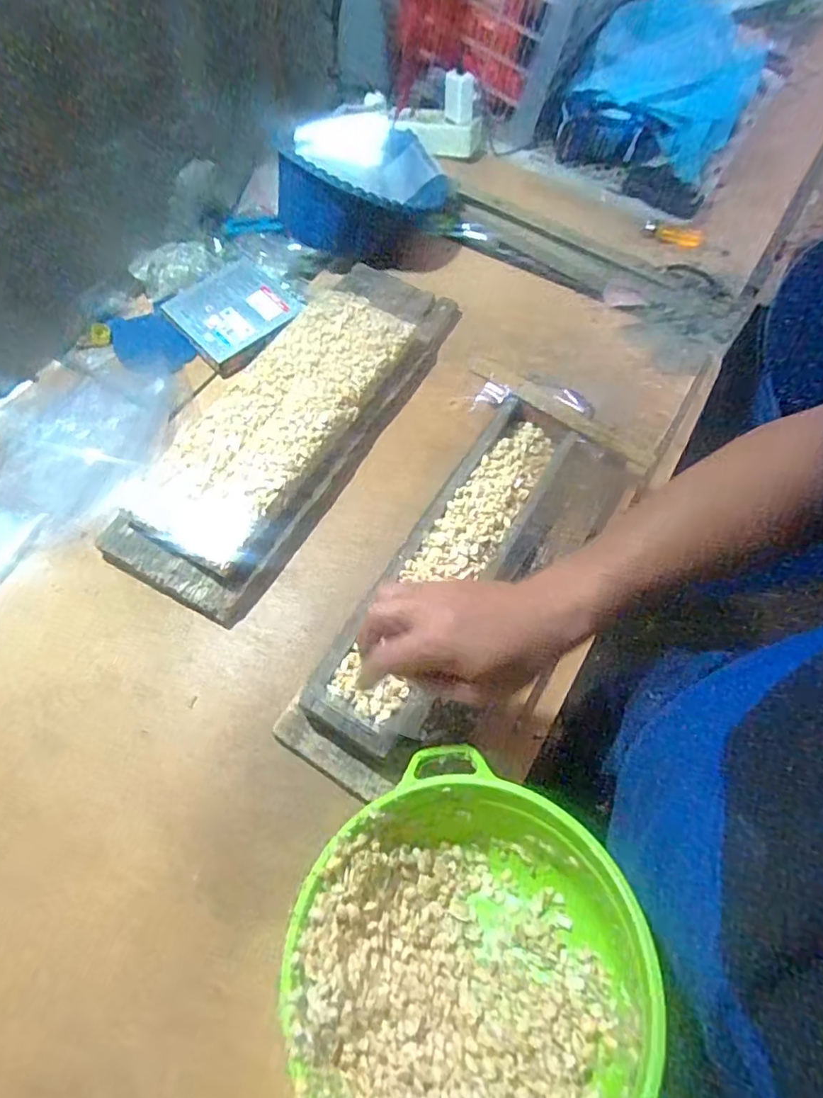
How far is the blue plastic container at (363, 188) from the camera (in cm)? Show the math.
Opposite edges: (278, 188), (450, 188)
Real span ≈ 25.1 cm
Span in the image = 450 - 278 = 172 px
Focal length ≈ 550 px
Depth = focal length · real span / span in the image = 550 · 25.1 / 172 = 80.3 cm
